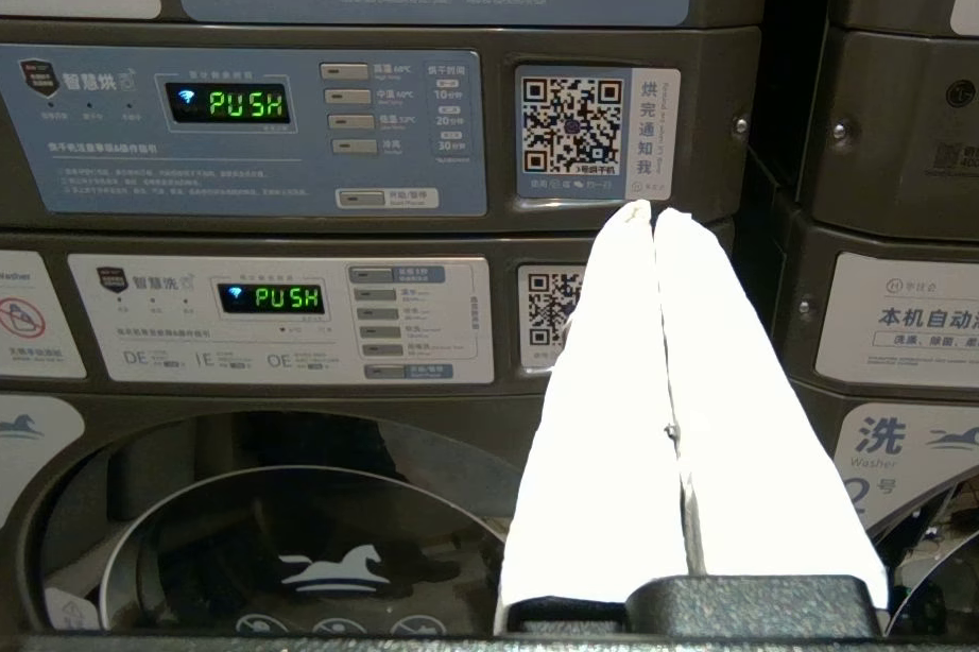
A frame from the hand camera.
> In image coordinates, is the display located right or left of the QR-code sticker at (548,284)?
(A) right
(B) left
B
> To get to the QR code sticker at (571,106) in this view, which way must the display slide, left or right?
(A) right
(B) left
A
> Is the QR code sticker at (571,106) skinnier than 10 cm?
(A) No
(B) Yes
B
